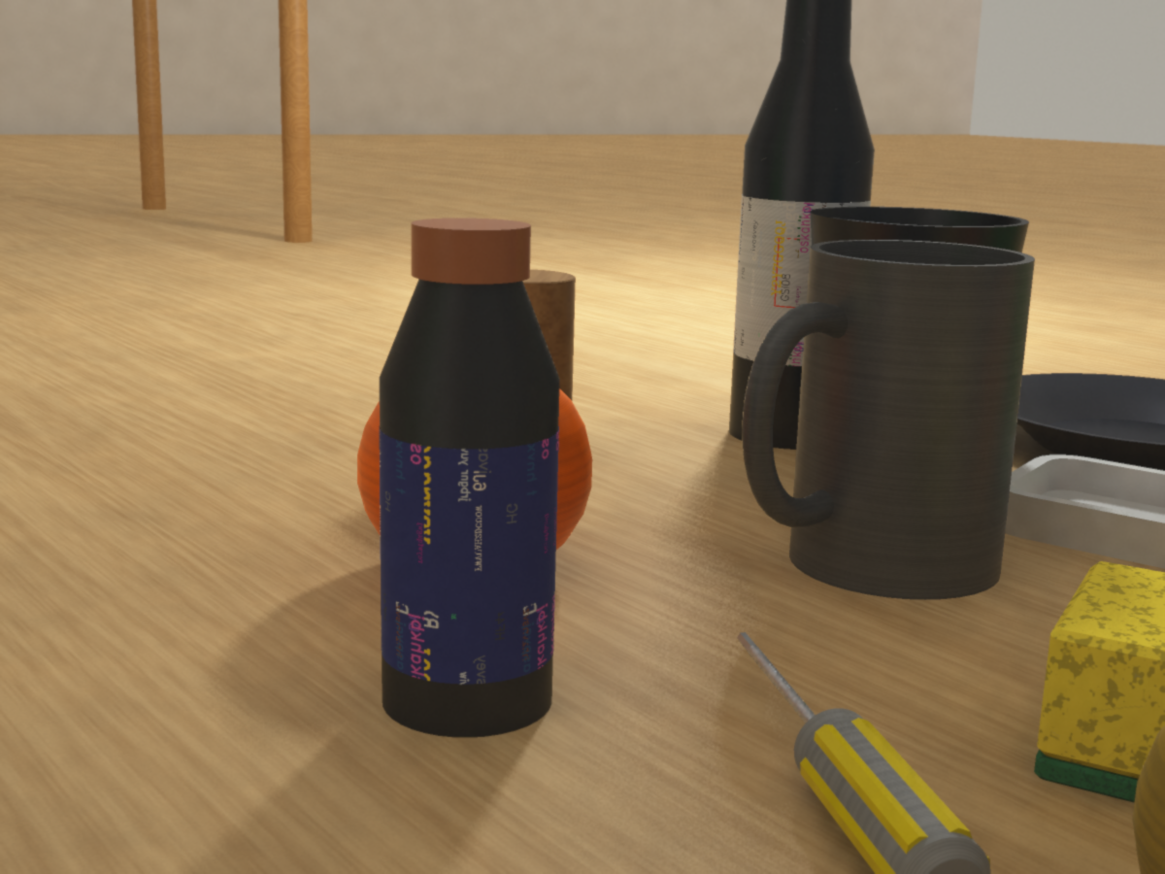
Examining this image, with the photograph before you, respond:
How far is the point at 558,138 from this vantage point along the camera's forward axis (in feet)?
13.772

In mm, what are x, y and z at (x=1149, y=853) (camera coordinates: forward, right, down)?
(253, 104, 76)

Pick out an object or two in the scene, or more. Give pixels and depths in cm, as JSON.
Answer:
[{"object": "bottle", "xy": [468, 488], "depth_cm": 34.0}, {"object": "mug", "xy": [897, 415], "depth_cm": 44.9}]

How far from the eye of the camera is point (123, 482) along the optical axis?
22.40 inches

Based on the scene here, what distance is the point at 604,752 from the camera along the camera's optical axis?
351mm

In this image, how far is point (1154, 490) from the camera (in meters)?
0.565

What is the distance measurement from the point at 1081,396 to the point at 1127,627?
416 millimetres

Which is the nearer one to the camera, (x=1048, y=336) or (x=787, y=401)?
(x=787, y=401)

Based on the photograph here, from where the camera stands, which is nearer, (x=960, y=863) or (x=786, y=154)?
(x=960, y=863)

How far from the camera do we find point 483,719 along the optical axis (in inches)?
14.01

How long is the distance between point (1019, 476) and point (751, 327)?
0.151 m

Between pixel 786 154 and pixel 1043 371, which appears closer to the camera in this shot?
pixel 786 154

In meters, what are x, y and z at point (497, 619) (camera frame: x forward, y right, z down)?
(0.350, -0.022, 0.046)

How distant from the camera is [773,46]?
500.1 centimetres

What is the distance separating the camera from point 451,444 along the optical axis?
0.337 meters

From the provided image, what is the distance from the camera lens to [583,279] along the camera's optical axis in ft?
3.927

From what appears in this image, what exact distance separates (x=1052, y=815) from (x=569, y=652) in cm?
14.5

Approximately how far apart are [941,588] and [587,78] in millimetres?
4236
